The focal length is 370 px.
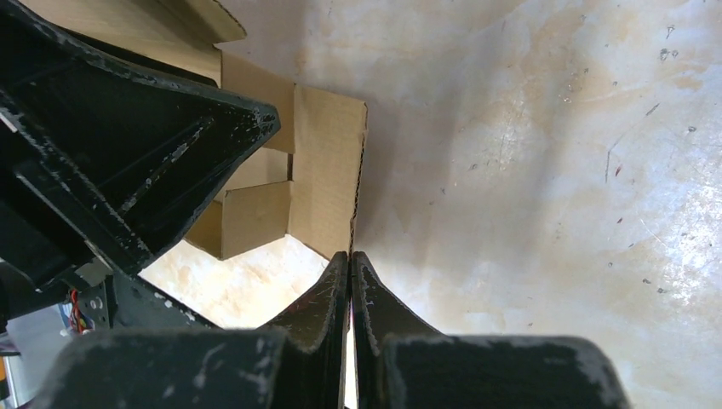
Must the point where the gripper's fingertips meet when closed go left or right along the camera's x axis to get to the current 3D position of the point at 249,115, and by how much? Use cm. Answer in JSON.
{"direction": "left", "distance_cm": 4.1}

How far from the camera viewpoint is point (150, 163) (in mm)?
120

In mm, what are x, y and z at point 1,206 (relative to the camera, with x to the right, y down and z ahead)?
(-103, 0, 104)

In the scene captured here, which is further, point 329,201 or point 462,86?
point 329,201

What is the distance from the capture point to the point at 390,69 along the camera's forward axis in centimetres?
17.5

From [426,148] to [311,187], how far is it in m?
0.070

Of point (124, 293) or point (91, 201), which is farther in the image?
point (124, 293)

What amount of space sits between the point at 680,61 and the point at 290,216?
0.188 m

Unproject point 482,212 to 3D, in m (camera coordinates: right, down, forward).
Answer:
(0.055, 0.003, 0.166)

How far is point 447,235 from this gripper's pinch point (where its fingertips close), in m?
0.054

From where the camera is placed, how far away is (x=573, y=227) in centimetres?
14.8

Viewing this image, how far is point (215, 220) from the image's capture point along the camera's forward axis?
191 millimetres

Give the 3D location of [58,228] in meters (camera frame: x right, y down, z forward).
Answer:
(-0.093, 0.007, 0.112)

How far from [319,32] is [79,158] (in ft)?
0.434

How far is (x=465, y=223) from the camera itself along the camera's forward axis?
6.75 inches

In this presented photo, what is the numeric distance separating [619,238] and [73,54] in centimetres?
18.4

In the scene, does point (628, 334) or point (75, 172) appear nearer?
point (75, 172)

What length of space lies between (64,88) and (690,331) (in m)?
0.214

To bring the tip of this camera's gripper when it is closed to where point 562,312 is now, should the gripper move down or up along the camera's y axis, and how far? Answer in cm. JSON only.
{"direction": "down", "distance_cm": 2.5}

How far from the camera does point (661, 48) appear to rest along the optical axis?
0.122 meters

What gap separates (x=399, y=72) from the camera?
173 mm

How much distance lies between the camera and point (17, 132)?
85 mm

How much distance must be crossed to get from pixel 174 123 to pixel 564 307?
0.168m

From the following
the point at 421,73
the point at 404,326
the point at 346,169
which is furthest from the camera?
the point at 346,169

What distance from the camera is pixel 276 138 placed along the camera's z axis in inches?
7.85

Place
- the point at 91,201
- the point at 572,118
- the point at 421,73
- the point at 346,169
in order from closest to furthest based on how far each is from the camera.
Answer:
the point at 91,201 → the point at 572,118 → the point at 421,73 → the point at 346,169

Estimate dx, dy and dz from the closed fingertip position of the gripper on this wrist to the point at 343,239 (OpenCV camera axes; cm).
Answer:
(-0.6, -0.3, 5.3)
